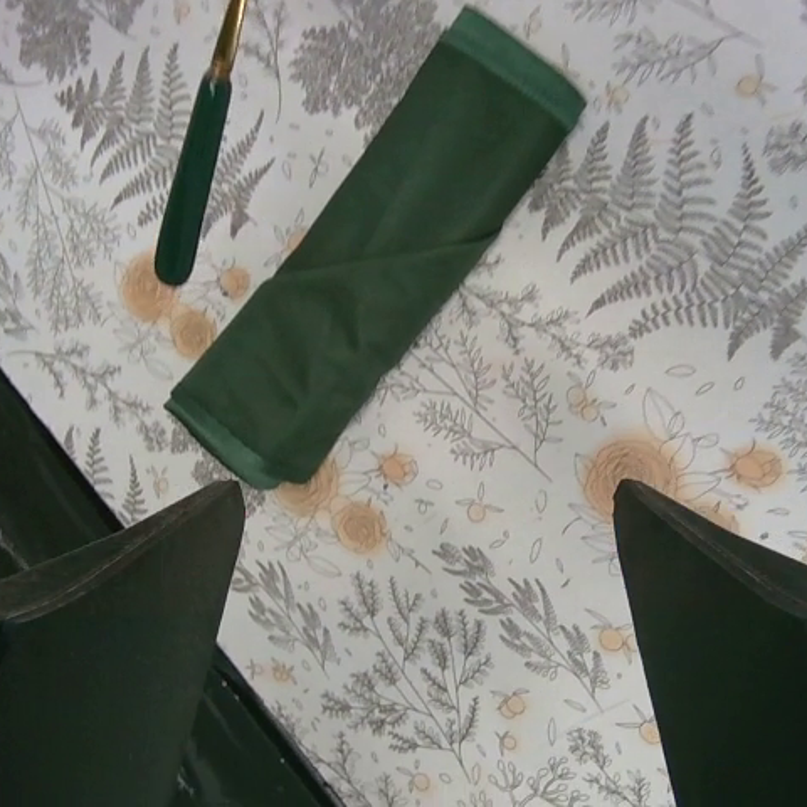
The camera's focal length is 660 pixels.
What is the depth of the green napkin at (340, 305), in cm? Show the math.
Physical size: about 24.4 cm
Edge pixels: (222, 461), (531, 54)
Apparent size = sqrt((531 - 222)^2 + (461 - 54)^2) = 511 px
Depth = focal length * physical size / apparent size = 660 * 24.4 / 511 = 31.5 cm
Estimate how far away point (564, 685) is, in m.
0.33
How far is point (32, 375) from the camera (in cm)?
40.9
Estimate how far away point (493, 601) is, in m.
0.33
